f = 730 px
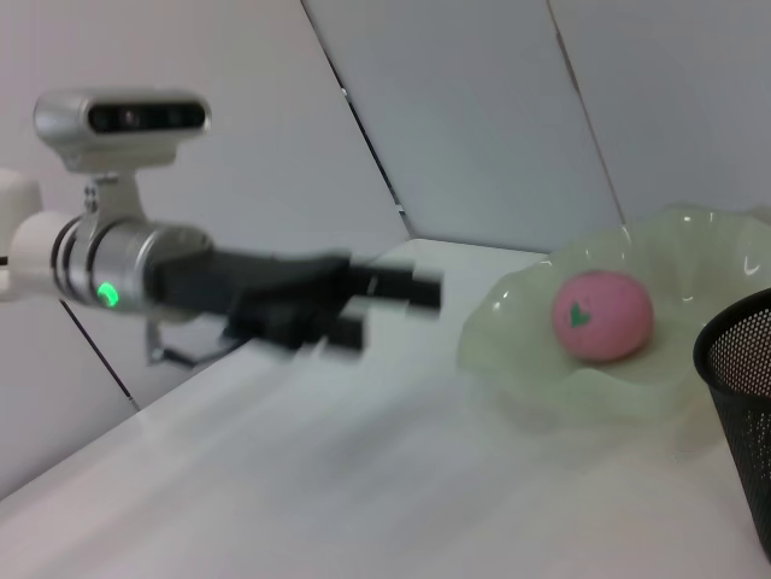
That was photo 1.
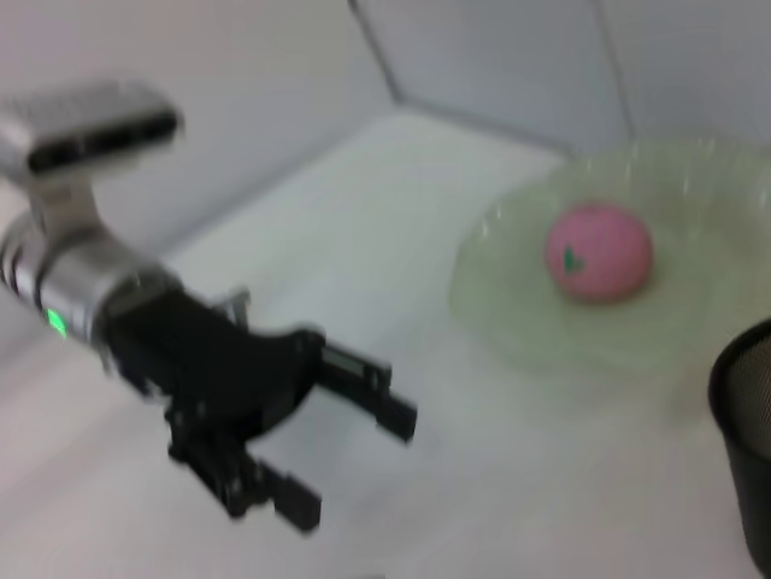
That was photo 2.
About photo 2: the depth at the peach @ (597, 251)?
45.6 centimetres
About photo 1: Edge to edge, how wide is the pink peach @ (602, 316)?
6.6 centimetres
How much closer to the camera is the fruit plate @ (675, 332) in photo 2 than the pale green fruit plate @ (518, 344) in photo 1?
9.3 centimetres
